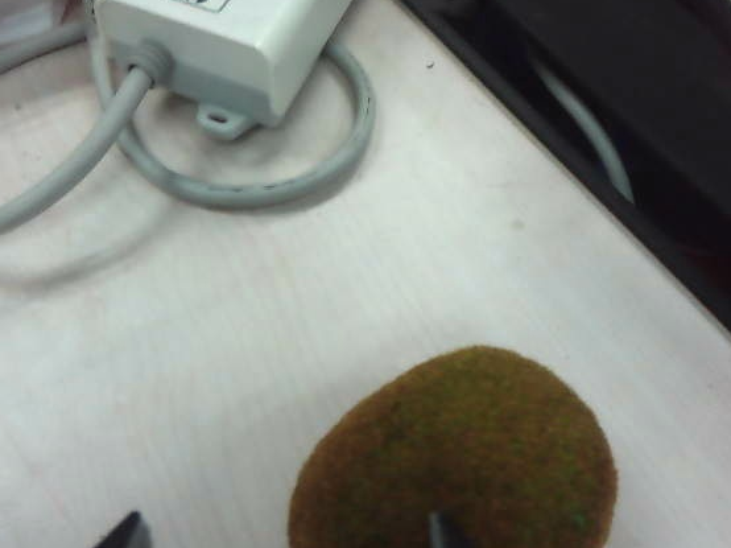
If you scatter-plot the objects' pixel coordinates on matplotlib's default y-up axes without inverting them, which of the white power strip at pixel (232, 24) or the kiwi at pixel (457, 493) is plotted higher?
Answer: the kiwi
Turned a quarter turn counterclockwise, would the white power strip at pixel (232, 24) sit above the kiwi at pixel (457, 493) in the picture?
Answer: no
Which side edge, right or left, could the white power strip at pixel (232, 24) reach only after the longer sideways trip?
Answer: right
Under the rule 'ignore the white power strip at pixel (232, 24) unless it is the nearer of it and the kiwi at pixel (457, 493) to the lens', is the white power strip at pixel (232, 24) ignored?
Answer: yes
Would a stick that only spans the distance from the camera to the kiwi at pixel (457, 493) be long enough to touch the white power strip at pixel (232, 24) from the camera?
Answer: no
